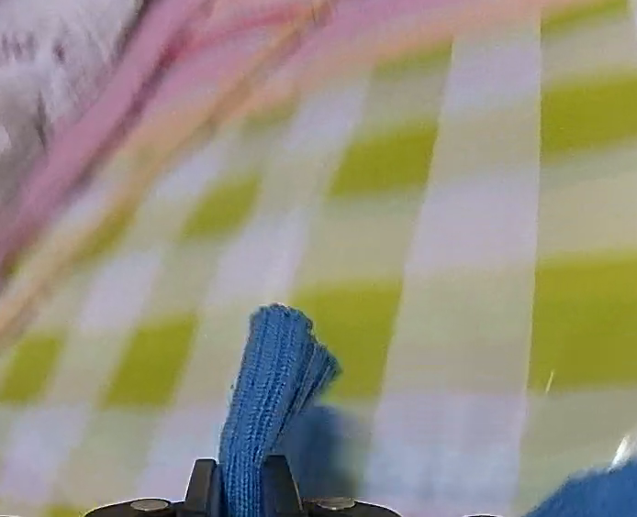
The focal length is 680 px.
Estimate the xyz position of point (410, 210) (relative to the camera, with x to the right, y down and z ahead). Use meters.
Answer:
(0.042, -0.022, 0.307)

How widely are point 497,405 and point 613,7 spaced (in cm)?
24.1

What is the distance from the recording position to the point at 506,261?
260 millimetres

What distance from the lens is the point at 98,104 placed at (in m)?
0.60

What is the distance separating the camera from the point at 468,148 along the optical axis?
0.32m

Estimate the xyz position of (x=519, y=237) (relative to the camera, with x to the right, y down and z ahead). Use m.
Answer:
(0.080, -0.009, 0.263)

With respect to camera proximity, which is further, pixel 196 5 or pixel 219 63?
pixel 196 5

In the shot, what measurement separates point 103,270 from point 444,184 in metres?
0.23

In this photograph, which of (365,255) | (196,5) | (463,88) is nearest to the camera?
(365,255)

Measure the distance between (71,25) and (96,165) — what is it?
0.542 ft

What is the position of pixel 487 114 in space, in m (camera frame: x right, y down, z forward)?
(0.085, -0.072, 0.330)

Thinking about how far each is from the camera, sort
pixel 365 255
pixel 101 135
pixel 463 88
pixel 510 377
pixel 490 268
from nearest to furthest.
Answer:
1. pixel 510 377
2. pixel 490 268
3. pixel 365 255
4. pixel 463 88
5. pixel 101 135

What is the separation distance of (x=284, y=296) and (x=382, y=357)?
0.07 meters

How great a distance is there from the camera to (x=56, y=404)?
0.35m

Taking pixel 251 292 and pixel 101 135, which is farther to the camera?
pixel 101 135

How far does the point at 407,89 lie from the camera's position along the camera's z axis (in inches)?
15.13

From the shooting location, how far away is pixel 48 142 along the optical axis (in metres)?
0.57

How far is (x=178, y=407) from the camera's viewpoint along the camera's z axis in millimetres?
300

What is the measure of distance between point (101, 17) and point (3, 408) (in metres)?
0.41

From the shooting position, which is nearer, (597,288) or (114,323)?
(597,288)

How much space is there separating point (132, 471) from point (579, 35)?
1.023 feet

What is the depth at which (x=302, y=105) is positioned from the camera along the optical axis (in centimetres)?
44.2

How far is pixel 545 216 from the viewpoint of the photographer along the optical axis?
0.26m
